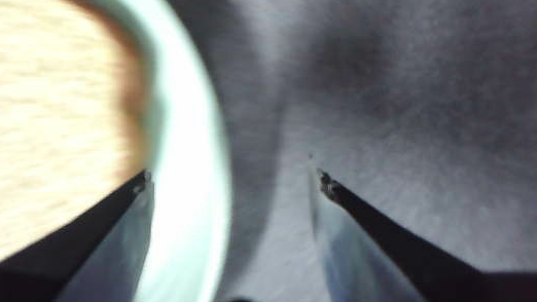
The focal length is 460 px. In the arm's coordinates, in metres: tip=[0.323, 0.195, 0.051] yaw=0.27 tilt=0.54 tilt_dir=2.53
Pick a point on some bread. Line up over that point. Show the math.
Bread: pixel (10, 114)
Going straight down, the gripper lands at: (269, 167)
Error right in the image: about -0.097 m
Error up in the image: about 0.017 m
Image right, in the arm's axes = (cos(yaw), sin(yaw)) = (cos(0.27), sin(0.27)) = (0.964, 0.267)
Image up, in the arm's axes = (-sin(yaw), cos(yaw)) = (-0.267, 0.964)
Move = error right * image right + error up * image up = -0.097 * (0.964, 0.267) + 0.017 * (-0.267, 0.964) = (-0.098, -0.010) m
Goal = tip + move = (0.323, 0.195) + (-0.098, -0.010) = (0.225, 0.185) m
Distance to move = sqrt((-0.098)^2 + (-0.010)^2) = 0.099 m
Lined up to begin with (within 0.02 m)? 0.099 >= 0.02, so no
